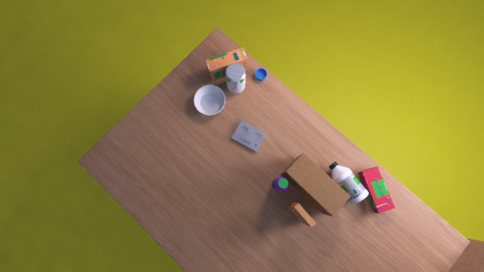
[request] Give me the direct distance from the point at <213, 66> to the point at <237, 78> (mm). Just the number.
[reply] 107
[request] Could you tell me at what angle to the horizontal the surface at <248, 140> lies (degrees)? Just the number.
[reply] 5
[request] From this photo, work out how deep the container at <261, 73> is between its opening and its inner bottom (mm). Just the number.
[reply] 20
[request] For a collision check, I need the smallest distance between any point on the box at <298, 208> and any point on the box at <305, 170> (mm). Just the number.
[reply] 45
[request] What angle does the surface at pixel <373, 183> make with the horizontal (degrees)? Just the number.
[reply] 0
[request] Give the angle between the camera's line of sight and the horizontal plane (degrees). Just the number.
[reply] 79
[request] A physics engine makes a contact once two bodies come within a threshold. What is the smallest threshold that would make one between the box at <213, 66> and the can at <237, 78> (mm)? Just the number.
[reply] 12
